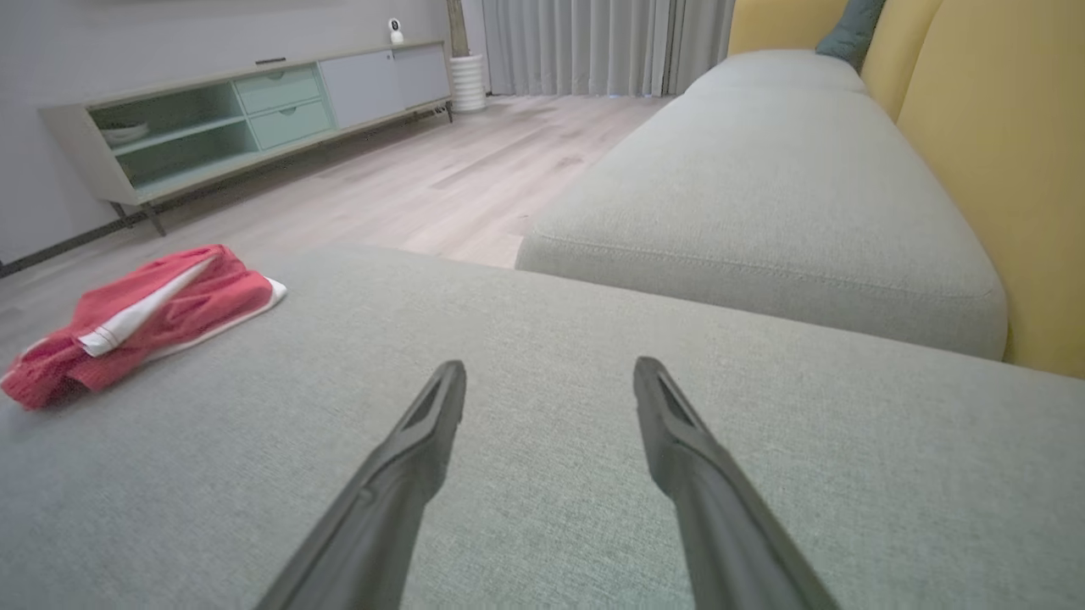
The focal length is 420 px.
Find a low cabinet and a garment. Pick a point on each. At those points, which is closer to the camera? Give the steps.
Low cabinet: at (247, 119), depth: about 180.1 cm
Garment: at (145, 327), depth: about 31.5 cm
Comparison: 31.5 < 180.1
Closer: garment
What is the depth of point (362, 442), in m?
0.236
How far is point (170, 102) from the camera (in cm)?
170.3
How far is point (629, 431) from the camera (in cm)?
22.5
